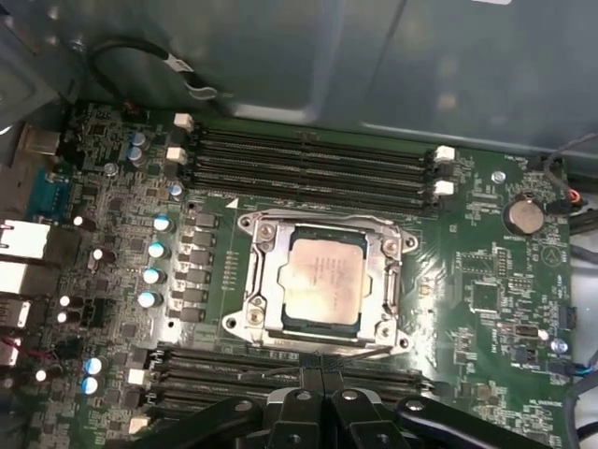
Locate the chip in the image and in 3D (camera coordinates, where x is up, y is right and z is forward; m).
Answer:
[321, 286], at (-0.031, 0.012, 0.200)

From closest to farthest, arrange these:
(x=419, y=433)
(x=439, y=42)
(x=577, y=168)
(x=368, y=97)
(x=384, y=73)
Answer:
(x=419, y=433), (x=439, y=42), (x=384, y=73), (x=368, y=97), (x=577, y=168)

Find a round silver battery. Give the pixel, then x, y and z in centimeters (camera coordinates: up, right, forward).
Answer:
[523,216], at (0.7, 13.2, 21.4)

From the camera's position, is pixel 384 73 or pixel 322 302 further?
pixel 322 302

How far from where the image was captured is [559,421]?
19.9cm

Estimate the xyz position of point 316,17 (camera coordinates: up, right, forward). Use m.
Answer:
(0.084, 0.007, 0.145)

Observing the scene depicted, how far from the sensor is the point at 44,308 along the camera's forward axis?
19.4cm

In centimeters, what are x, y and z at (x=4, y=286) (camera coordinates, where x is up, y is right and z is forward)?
(-2.7, -13.9, 17.3)

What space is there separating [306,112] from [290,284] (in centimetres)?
10.1

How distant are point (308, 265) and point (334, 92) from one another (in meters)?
0.092

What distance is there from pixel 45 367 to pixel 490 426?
0.200 m

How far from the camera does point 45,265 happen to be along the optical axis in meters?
0.187

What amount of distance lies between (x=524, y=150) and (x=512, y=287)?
8.4 cm

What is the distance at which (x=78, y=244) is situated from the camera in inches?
8.09

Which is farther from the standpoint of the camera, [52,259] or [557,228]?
[557,228]

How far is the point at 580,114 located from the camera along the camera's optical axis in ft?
0.602

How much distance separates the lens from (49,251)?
181 mm

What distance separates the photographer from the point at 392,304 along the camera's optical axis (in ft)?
0.663

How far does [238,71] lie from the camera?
187mm
